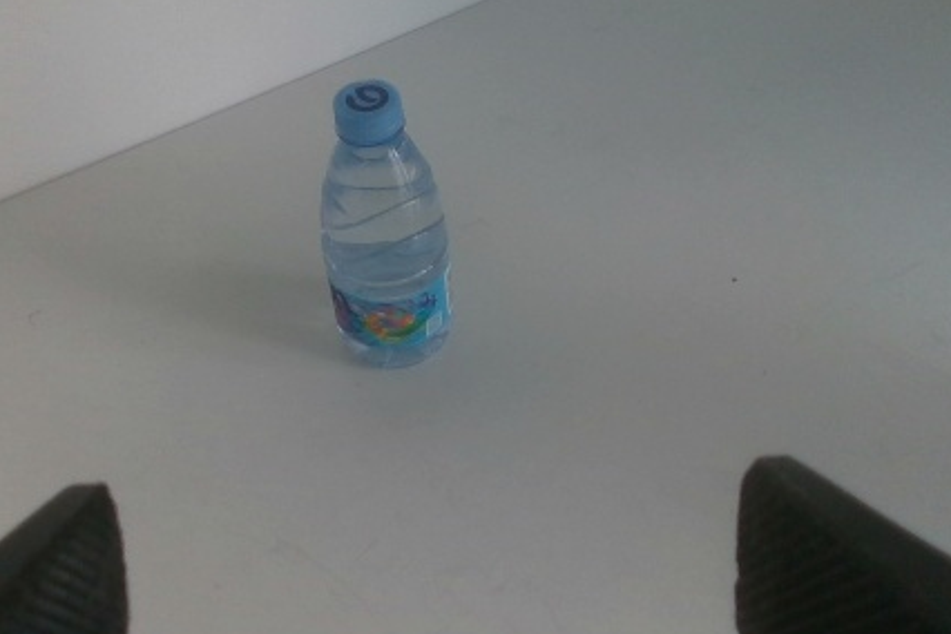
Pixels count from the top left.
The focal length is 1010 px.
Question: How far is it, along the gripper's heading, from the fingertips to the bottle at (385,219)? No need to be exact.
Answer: That'd be 35 centimeters.

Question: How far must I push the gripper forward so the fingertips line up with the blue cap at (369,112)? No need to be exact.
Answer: 34 centimeters ahead.

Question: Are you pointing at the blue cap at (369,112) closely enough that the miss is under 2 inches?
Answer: Yes.

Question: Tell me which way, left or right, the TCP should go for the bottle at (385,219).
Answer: My answer: left.

